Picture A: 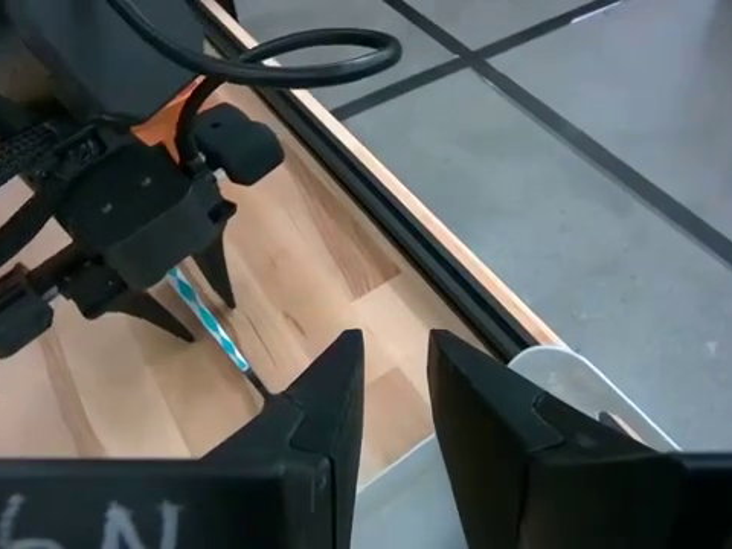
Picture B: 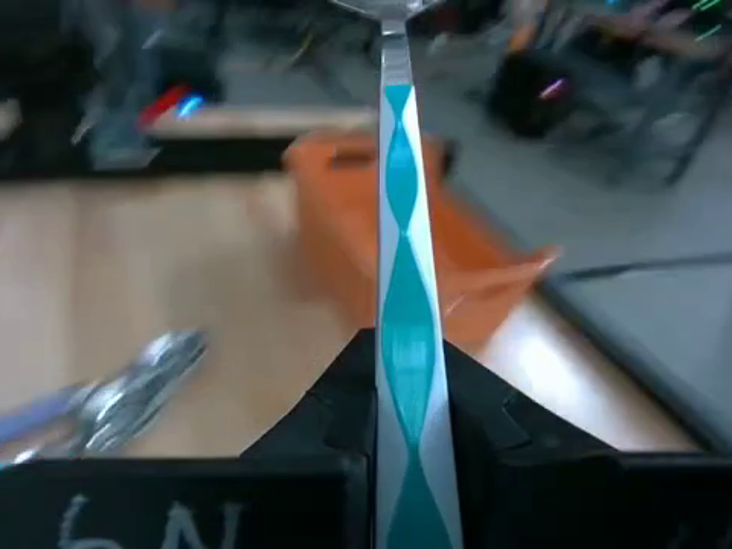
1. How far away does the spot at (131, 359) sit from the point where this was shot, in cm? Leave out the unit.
29.9
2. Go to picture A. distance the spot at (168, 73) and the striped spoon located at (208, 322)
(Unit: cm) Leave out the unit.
17.4
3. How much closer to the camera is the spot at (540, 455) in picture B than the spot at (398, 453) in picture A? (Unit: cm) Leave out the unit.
22.3
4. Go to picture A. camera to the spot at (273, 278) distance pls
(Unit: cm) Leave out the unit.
35.0
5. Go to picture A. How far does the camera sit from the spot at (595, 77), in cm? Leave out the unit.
180.7
